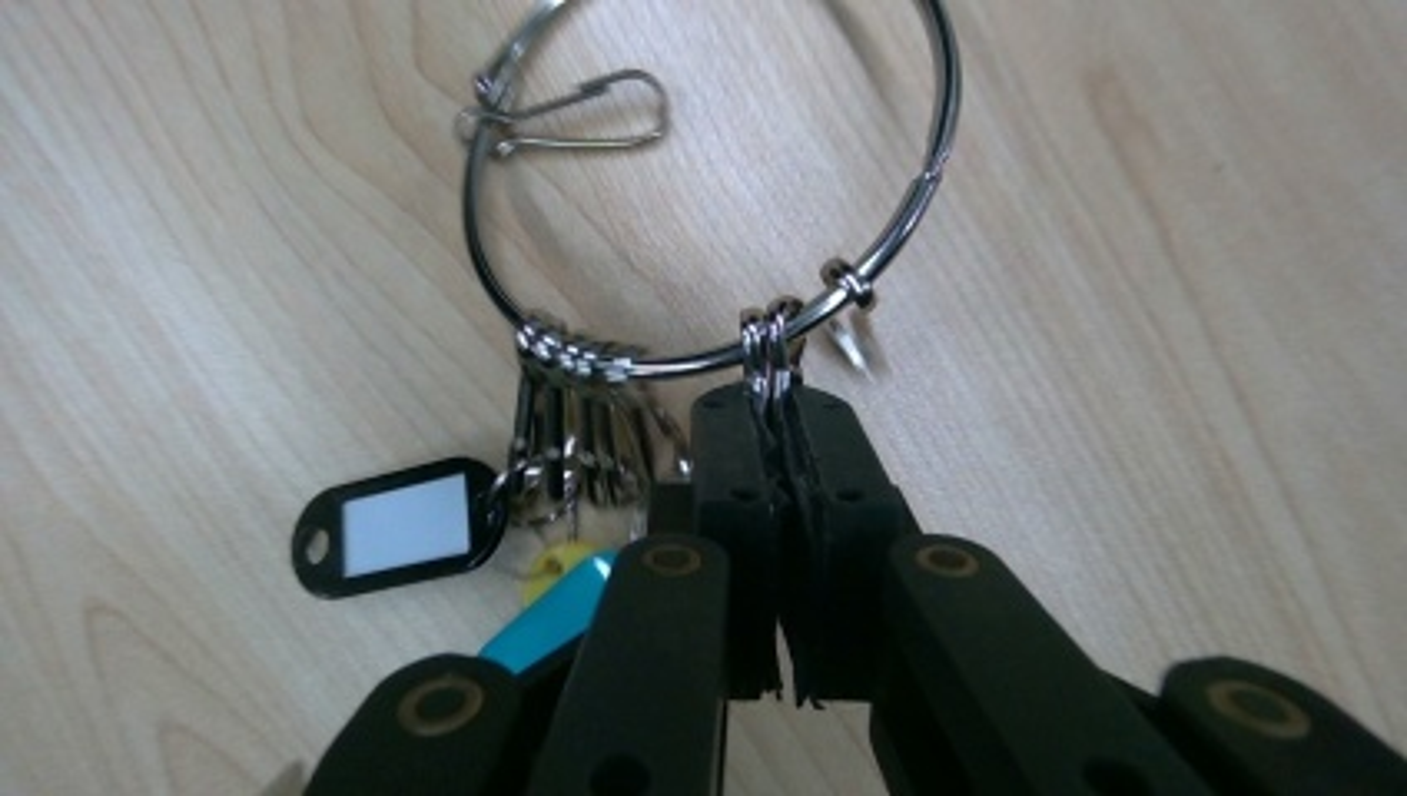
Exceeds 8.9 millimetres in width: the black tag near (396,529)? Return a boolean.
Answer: True
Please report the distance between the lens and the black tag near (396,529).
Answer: Around 14 centimetres
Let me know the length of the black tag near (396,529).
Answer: Around 4 centimetres
